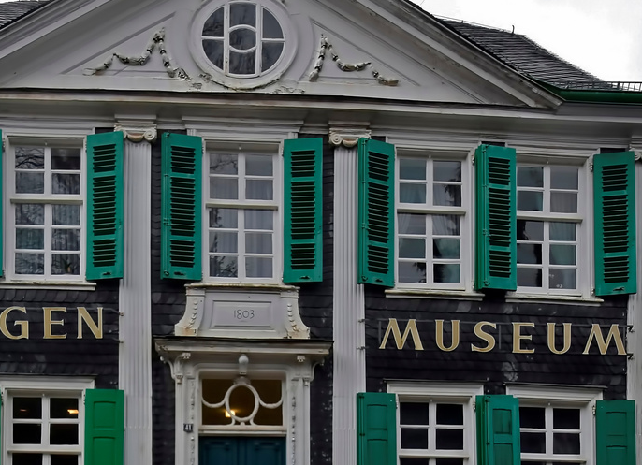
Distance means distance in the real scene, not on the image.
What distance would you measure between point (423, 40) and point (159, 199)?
399 cm

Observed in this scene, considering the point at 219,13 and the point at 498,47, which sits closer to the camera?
the point at 219,13

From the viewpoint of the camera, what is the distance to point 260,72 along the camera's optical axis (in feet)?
46.0

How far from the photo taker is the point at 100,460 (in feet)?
42.0

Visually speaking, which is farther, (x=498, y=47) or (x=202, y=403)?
(x=498, y=47)

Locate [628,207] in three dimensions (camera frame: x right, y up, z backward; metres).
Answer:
(4.06, 0.32, -14.43)

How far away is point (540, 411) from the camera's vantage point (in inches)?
556

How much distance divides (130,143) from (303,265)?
2702mm

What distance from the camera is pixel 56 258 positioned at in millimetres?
13507

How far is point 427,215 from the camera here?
1434 cm

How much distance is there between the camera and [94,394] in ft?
42.5

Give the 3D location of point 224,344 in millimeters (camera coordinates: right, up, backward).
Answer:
(-1204, -1392, -13152)

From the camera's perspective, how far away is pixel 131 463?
1293cm

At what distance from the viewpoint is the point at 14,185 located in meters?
13.6

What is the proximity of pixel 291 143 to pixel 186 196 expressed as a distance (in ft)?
4.97

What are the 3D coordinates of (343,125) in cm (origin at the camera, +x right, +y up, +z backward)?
(29, 137, -1406)

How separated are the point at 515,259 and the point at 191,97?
472 centimetres

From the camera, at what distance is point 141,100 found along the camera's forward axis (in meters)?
13.6

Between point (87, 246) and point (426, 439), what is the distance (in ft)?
16.4

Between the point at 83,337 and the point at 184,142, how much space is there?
2.78 meters
